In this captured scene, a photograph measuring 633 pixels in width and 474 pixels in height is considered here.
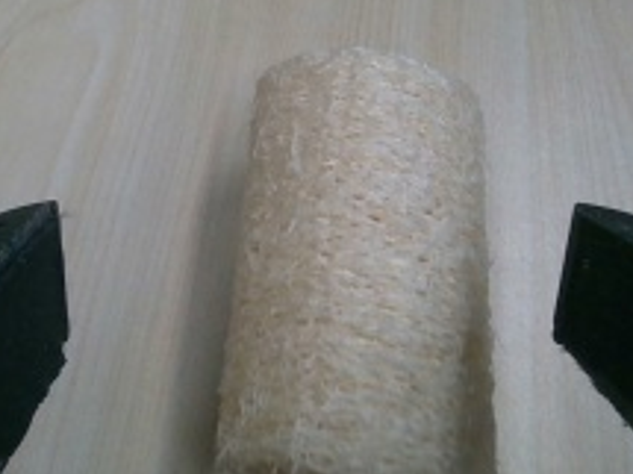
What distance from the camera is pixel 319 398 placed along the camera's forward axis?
98mm

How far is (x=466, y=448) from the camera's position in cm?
10.3

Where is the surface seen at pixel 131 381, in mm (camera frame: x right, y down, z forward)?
(-42, 32, 143)

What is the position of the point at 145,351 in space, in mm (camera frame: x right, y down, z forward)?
(-39, 26, 146)

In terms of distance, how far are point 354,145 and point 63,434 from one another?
0.291ft

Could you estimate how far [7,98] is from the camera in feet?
0.555

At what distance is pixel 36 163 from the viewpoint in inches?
6.38

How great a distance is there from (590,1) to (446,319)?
5.55 inches

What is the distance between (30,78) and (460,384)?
5.56 inches

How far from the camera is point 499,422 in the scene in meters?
0.147

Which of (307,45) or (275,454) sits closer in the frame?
(275,454)

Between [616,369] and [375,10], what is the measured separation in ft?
0.447

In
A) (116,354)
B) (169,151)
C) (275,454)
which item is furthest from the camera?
(169,151)

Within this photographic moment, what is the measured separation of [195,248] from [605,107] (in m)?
0.120

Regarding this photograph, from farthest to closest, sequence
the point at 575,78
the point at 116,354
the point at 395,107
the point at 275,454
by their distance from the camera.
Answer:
1. the point at 575,78
2. the point at 116,354
3. the point at 395,107
4. the point at 275,454

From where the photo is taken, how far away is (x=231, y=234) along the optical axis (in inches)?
6.27

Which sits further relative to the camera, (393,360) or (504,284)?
(504,284)

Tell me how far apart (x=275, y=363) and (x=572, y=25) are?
0.491 ft

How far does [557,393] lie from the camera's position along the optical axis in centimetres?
15.1

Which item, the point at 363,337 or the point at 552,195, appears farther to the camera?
the point at 552,195

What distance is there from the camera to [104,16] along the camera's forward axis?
0.602 ft

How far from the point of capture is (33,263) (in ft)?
0.265

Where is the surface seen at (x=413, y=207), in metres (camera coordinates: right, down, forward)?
(0.016, -0.005, 0.112)
